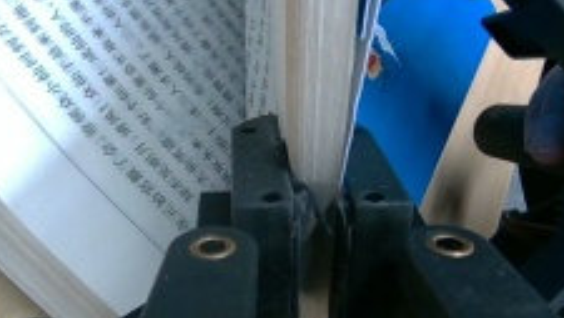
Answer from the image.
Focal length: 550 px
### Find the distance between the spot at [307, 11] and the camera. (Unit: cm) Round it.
About 9 centimeters.

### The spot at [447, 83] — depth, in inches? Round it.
About 11 inches.

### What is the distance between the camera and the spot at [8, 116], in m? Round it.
About 0.13 meters.

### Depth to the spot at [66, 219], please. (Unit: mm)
About 138 millimeters.

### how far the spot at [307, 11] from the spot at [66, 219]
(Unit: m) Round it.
About 0.09 meters.

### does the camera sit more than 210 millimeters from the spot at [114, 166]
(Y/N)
N.

